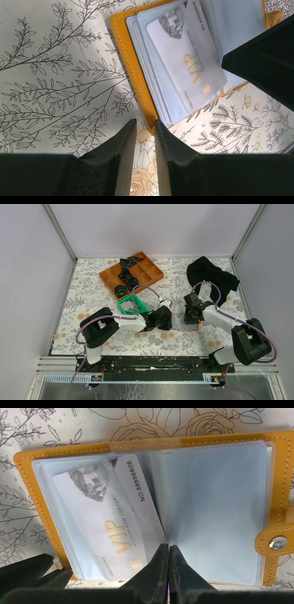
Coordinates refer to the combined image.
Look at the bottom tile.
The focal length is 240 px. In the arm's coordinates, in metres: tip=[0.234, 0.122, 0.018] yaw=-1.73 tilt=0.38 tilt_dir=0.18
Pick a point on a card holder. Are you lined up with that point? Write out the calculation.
Card holder: at (209, 508)
Going straight down, the gripper lands at: (172, 537)
Gap right in the image ≈ 0.023 m
Gap up in the image ≈ 0.028 m
Image right, in the arm's axes = (cos(yaw), sin(yaw)) = (cos(-1.73), sin(-1.73)) = (-0.159, -0.987)
Image up, in the arm's axes = (-sin(yaw), cos(yaw)) = (0.987, -0.159)
Move = gap right × image right + gap up × image up = 0.023 × (-0.159, -0.987) + 0.028 × (0.987, -0.159) = (0.024, -0.027) m
Target = tip + move = (0.234, 0.122) + (0.024, -0.027) = (0.258, 0.095) m
Distance to move = √(0.024² + (-0.027)²) = 0.036 m
Lined up (within 0.02 m)? 0.036 ≥ 0.02, so no
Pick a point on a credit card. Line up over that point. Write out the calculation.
Credit card: at (101, 516)
Going straight down, the gripper lands at: (172, 537)
Gap right in the image ≈ -0.044 m
Gap up in the image ≈ 0.019 m
Image right, in the arm's axes = (cos(yaw), sin(yaw)) = (cos(-1.73), sin(-1.73)) = (-0.159, -0.987)
Image up, in the arm's axes = (-sin(yaw), cos(yaw)) = (0.987, -0.159)
Move = gap right × image right + gap up × image up = -0.044 × (-0.159, -0.987) + 0.019 × (0.987, -0.159) = (0.026, 0.040) m
Target = tip + move = (0.234, 0.122) + (0.026, 0.040) = (0.260, 0.162) m
Distance to move = √(0.026² + 0.040²) = 0.048 m
Lined up to begin with (within 0.02 m)? 0.048 ≥ 0.02, so no
